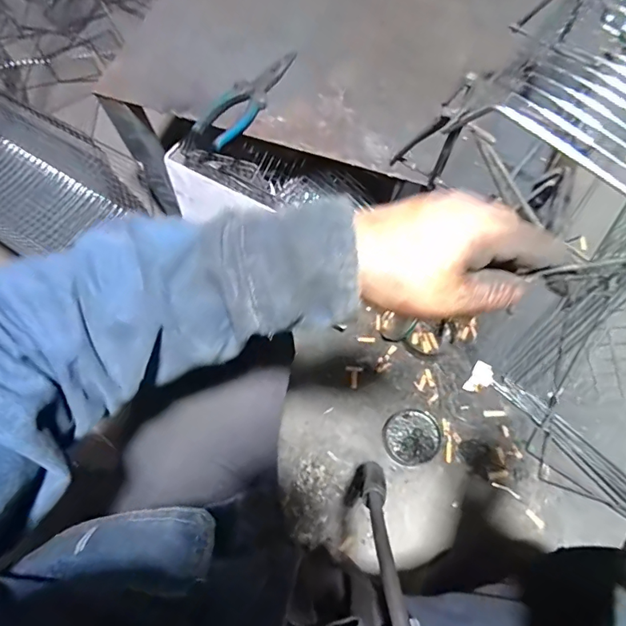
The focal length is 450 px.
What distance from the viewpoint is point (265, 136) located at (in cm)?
59.0

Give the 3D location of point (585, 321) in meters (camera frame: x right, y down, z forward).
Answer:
(0.521, 0.017, 0.861)

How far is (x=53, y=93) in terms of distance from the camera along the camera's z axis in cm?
113.1

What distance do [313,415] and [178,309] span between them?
0.631 metres

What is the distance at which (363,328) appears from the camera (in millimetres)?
885

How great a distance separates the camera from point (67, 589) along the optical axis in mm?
215

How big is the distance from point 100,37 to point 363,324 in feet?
3.412

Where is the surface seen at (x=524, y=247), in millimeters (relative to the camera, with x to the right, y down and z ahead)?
(111, -34, 236)

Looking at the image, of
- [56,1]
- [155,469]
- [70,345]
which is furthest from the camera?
[56,1]

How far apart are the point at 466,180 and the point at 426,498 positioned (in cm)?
52.2

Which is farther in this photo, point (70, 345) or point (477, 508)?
point (477, 508)

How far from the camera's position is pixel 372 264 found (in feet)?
0.753

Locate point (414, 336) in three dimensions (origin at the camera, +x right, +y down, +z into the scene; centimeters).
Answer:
(19.4, 4.4, 86.2)

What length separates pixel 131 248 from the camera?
0.767 feet

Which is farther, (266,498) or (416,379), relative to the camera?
(416,379)

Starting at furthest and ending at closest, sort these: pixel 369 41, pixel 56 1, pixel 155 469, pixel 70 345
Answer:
pixel 56 1, pixel 369 41, pixel 155 469, pixel 70 345

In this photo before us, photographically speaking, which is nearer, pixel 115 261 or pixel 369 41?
pixel 115 261

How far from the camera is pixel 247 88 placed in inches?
23.90

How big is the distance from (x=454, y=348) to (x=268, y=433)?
0.513 m

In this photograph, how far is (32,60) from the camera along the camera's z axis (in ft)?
3.347

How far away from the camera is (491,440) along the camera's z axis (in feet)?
2.635

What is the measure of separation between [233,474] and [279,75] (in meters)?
0.508
